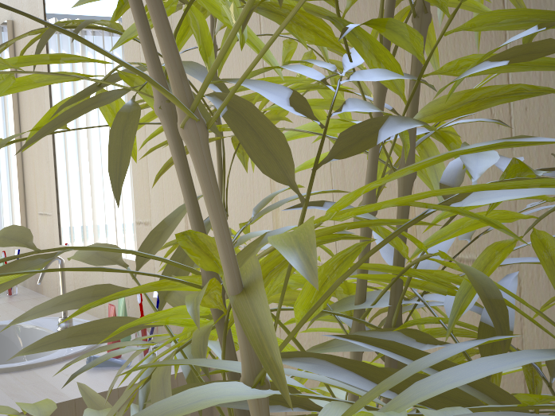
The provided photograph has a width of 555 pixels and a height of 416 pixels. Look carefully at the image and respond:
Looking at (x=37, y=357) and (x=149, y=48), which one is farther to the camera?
(x=37, y=357)

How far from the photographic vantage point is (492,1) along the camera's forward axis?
36.8 inches

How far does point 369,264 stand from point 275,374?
0.69 ft

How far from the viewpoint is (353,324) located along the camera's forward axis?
1.60 ft

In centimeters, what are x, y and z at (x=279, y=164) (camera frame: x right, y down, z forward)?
(0, -2, 30)

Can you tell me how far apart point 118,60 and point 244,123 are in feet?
0.29

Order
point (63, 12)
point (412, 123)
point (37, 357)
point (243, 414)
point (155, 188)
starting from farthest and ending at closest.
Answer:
point (63, 12) → point (37, 357) → point (155, 188) → point (243, 414) → point (412, 123)

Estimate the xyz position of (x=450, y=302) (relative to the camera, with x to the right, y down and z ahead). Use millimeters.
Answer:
(108, 59, 454)

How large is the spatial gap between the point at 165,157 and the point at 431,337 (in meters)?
1.38

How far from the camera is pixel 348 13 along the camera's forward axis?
1.16m

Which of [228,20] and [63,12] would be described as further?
[63,12]

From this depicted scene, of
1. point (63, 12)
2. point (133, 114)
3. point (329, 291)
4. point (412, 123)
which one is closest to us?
point (329, 291)

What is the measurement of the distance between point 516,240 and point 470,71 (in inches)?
4.3

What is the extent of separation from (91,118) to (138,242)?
1.52 feet

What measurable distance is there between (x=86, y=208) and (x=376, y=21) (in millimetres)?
1986

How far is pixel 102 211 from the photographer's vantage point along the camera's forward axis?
2.12 metres

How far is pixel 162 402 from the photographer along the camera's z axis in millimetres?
256

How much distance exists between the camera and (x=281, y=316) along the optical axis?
4.59 ft

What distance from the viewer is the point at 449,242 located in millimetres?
523

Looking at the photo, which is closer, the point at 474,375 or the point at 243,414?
the point at 474,375

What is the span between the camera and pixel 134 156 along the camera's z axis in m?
0.57

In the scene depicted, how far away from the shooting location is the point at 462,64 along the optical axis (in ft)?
1.31

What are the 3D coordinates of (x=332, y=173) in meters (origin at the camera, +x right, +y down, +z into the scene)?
(0.10, -0.06, 1.23)
